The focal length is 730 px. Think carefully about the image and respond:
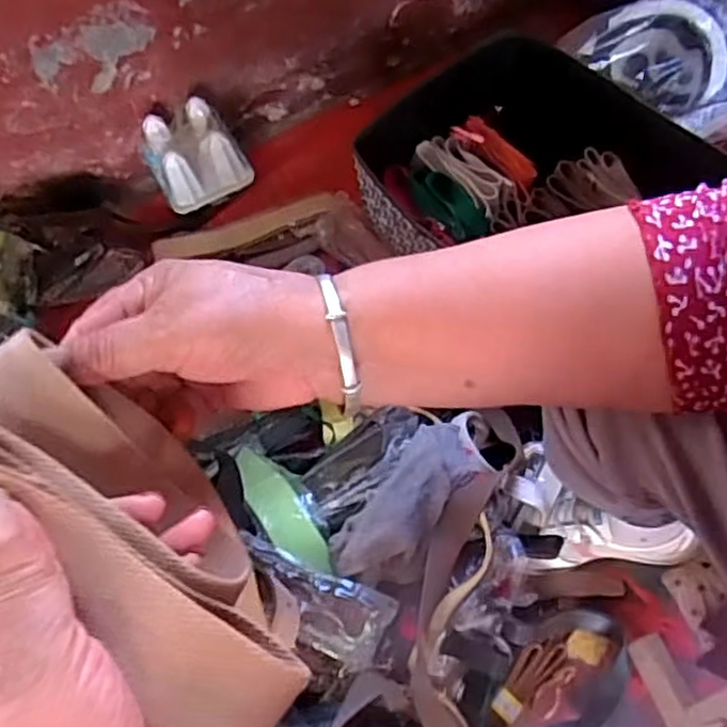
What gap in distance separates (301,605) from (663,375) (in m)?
0.419

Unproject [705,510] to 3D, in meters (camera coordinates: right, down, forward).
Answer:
(0.202, 0.085, 0.419)

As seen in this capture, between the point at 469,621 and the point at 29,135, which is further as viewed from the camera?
the point at 29,135

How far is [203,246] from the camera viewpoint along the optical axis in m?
1.053

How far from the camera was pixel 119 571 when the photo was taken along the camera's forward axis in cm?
26.8

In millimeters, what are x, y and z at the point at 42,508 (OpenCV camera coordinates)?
(-105, 47, 266)

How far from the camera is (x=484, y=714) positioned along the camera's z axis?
701 millimetres

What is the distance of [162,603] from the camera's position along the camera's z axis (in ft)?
0.868

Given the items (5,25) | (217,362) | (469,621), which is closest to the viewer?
(217,362)

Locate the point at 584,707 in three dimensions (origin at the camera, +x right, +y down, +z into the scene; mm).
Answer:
(218, 329, 721)

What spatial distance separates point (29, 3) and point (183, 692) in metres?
0.851

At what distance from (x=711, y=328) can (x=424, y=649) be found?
44.3 centimetres

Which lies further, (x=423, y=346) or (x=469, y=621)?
(x=469, y=621)

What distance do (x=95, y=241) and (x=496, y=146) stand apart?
569mm

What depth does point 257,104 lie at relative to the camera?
1117 mm

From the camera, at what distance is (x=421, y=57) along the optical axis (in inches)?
46.89

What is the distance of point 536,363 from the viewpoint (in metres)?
0.322

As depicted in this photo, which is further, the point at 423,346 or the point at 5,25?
the point at 5,25

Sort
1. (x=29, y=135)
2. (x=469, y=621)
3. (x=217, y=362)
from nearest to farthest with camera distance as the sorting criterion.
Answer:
(x=217, y=362) < (x=469, y=621) < (x=29, y=135)

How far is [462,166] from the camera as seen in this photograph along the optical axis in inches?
38.37

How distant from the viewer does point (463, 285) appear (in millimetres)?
316

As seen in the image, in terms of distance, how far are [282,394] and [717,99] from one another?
828mm

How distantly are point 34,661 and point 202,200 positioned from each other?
2.917 feet
